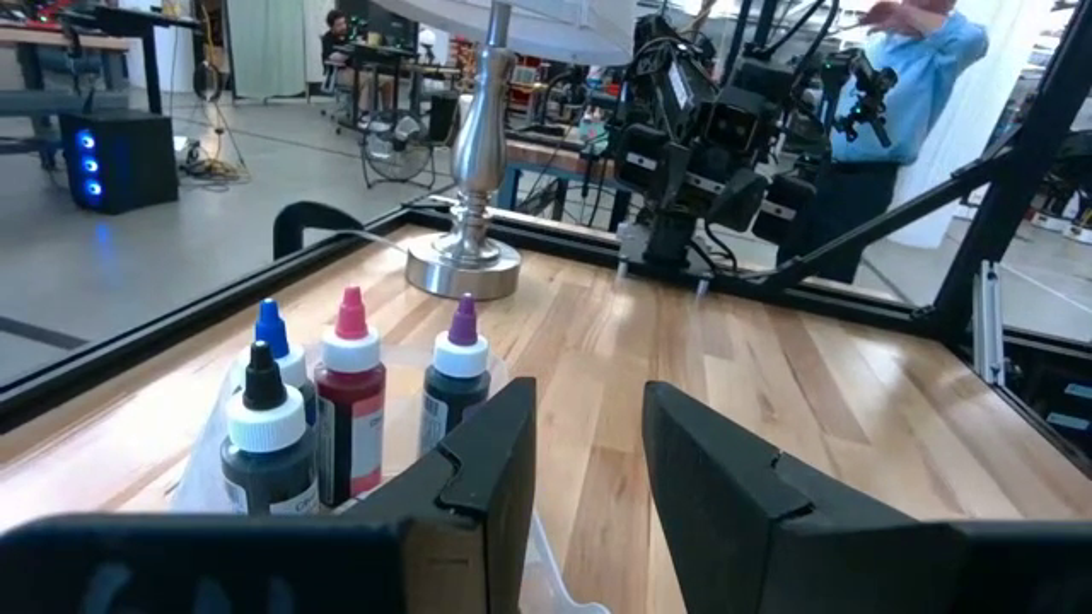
Q: how far between the purple-topped bottle at (456, 376) and the red-capped food coloring bottle at (350, 372)
Answer in cm. Write numbers in words.
A: five centimetres
Q: Jaw opening for the red-capped food coloring bottle at (350, 372) (cm)? Write numbers in words.
A: three centimetres
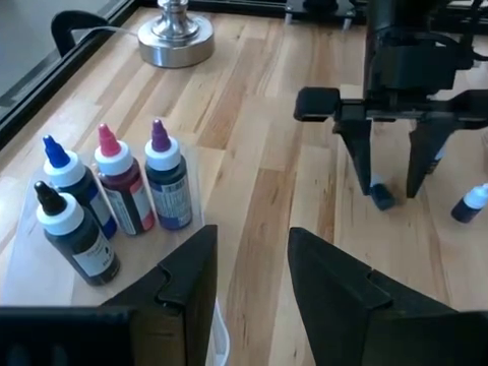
Q: how far between the blue-topped bottle at (69, 174) and the tiny dark-topped food coloring bottle at (71, 232)
Answer in cm. Write numbers in words.
A: five centimetres
Q: Jaw opening for the tiny dark-topped food coloring bottle at (71, 232) (cm)? Write numbers in words.
A: three centimetres
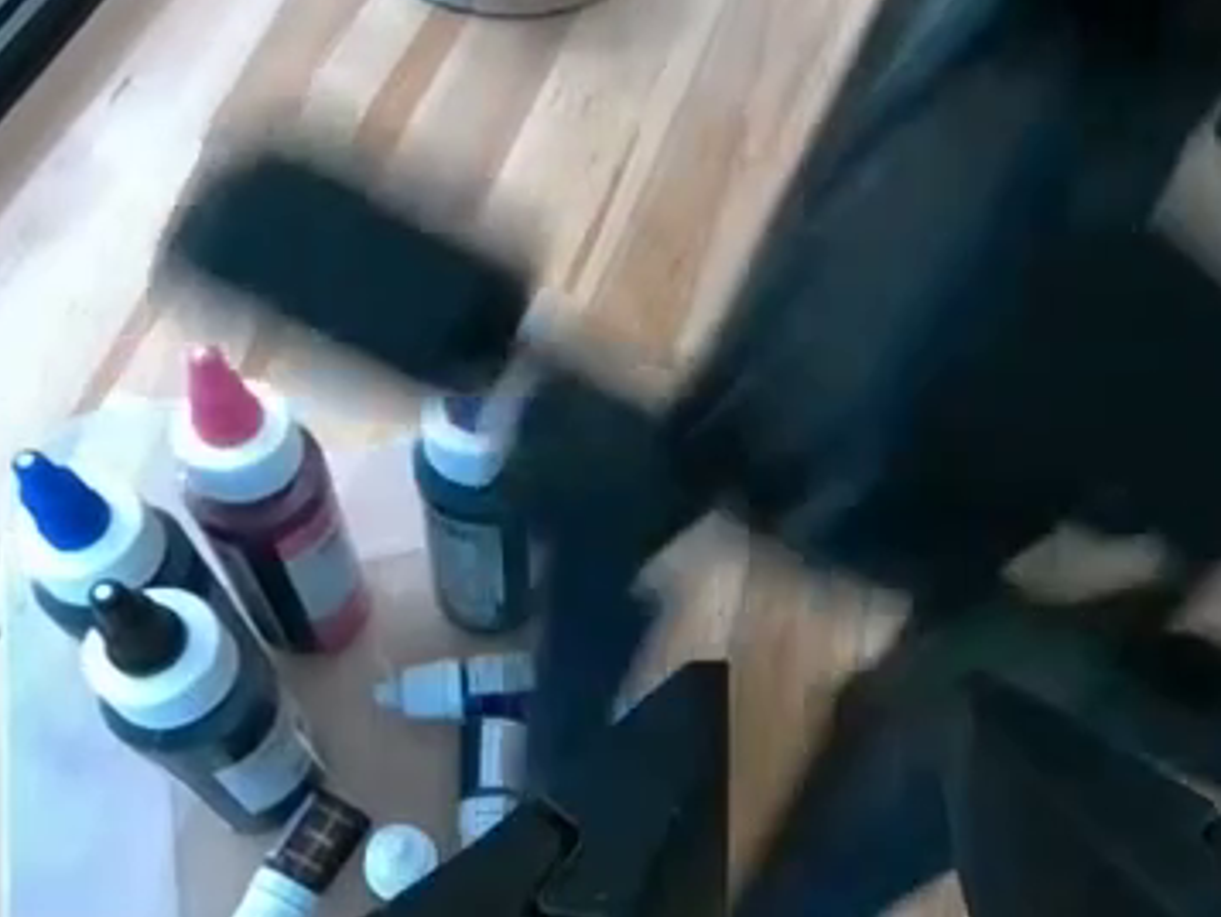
Q: Jaw opening for the red-liquid bottle (cm)? Write numbers in words.
A: three centimetres
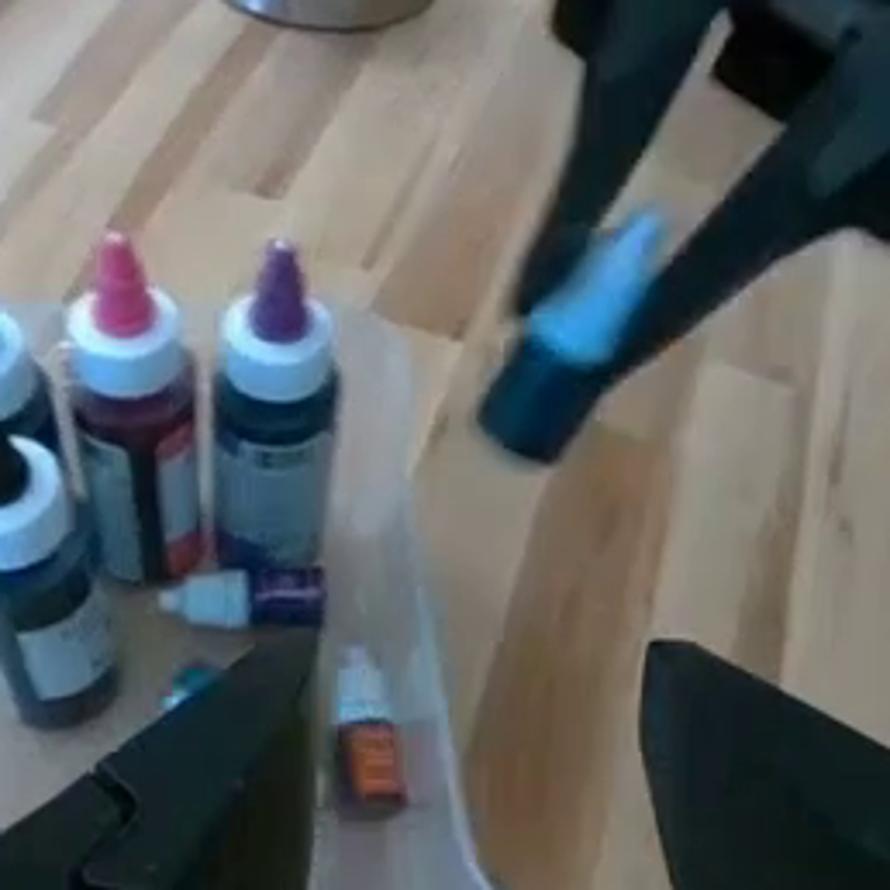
Q: Jaw opening for the small food coloring bottle at (129, 357) (cm)? Write numbers in words.
A: three centimetres
